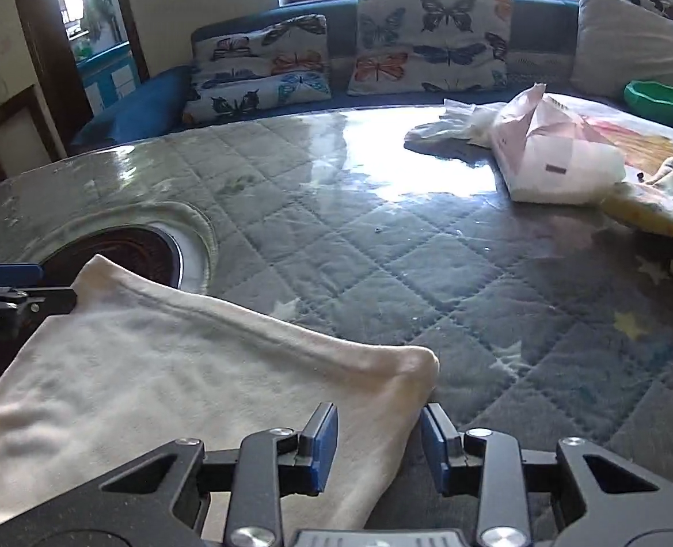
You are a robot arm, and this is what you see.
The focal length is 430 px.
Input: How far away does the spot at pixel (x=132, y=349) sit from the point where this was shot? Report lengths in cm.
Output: 23.9 centimeters
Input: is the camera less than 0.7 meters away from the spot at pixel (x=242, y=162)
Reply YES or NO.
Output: YES
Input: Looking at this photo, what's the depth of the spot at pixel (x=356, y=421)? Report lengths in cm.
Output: 16.3 centimeters
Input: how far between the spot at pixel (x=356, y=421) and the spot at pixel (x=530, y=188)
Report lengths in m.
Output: 0.207 meters
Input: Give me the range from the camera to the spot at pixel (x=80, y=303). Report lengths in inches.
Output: 11.2 inches
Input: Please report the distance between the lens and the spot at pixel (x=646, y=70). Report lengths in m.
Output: 1.179 meters
